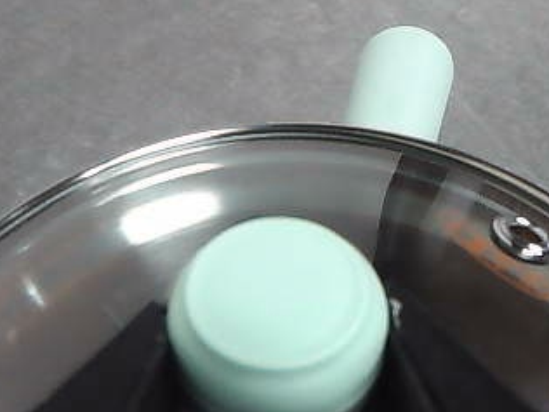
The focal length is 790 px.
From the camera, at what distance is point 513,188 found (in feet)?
0.55

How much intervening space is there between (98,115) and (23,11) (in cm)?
11.5

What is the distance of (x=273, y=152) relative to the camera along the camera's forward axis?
18.2cm

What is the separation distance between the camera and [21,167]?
39.0 centimetres

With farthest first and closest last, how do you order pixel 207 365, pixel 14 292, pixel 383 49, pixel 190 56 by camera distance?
pixel 190 56 → pixel 383 49 → pixel 14 292 → pixel 207 365

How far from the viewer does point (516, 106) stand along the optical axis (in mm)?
405

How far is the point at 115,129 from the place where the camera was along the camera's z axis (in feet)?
1.33

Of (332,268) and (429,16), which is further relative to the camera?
(429,16)

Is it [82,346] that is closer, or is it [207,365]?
[207,365]

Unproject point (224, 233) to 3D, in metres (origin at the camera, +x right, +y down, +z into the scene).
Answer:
(-0.007, 0.004, 0.108)

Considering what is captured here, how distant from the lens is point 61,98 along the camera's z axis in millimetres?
424

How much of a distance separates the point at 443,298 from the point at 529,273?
1.8 cm

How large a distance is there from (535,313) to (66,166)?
28.2cm

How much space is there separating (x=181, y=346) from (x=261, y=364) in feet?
0.04

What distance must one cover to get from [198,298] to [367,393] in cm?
2.5

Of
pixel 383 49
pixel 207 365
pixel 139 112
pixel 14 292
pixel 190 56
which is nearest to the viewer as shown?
pixel 207 365

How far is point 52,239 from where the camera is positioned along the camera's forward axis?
0.17 meters

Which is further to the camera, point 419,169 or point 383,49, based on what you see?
point 383,49

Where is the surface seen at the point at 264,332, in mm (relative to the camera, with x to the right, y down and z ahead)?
(-1, 15, 98)

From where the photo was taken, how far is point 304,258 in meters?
0.10

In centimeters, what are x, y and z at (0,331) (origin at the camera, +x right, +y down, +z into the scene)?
(-5.5, 2.5, 16.2)

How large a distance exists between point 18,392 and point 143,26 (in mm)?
339

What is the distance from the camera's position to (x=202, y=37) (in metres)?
0.46
